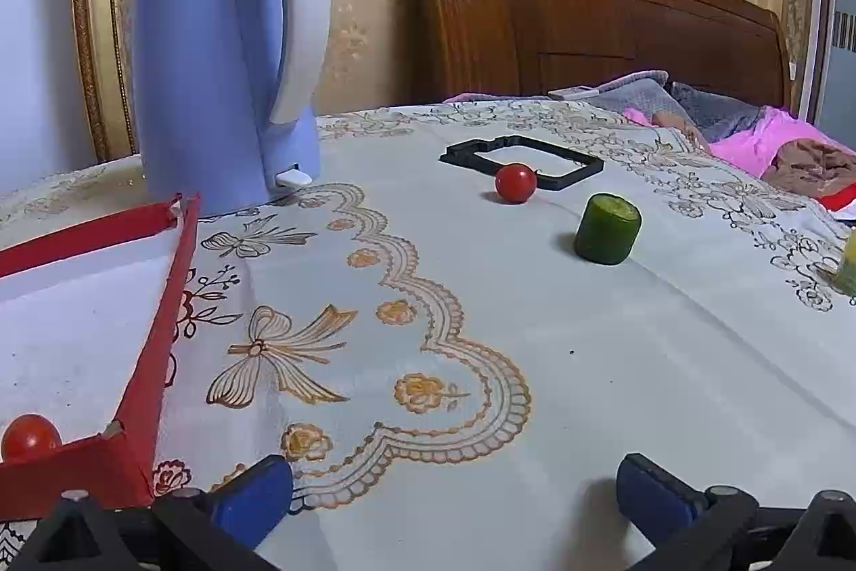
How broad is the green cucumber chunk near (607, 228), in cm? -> about 3.2 cm
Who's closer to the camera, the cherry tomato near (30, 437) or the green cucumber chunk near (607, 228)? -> the cherry tomato
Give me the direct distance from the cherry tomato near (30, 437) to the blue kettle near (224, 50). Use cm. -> about 26.1 cm
